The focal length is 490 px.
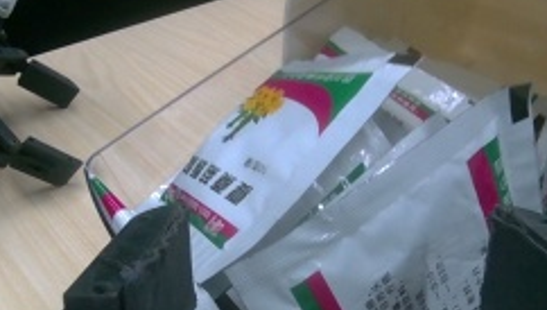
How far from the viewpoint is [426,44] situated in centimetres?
22.4

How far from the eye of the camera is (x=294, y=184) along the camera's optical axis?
12.7cm

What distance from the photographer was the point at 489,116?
11.5cm

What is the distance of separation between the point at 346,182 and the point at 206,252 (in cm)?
4.2

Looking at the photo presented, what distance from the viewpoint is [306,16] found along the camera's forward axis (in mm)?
185

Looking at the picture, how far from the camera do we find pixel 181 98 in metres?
0.164

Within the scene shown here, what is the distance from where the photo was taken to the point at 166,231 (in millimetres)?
87

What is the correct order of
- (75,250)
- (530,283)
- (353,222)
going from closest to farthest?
(530,283) → (353,222) → (75,250)

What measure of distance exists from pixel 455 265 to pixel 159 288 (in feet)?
0.228

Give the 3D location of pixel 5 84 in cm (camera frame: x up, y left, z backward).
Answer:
(5.7, 22.2, -42.3)

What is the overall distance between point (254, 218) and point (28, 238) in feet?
0.759

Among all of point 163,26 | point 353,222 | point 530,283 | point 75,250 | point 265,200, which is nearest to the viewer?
point 530,283

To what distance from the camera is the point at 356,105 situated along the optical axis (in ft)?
0.438

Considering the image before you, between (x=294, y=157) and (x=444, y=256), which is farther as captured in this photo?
(x=294, y=157)

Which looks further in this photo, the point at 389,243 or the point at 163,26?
the point at 163,26

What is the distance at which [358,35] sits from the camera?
0.199 metres

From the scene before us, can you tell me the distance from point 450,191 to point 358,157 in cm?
3.1

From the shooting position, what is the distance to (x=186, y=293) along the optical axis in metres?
0.092

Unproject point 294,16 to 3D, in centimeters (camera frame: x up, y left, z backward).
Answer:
(5.0, -0.8, -18.4)

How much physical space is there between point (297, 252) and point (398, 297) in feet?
0.092

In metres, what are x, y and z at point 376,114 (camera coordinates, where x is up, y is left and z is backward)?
(0.012, -0.030, -0.143)

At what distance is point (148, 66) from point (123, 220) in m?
0.377

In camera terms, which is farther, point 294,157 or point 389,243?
point 294,157
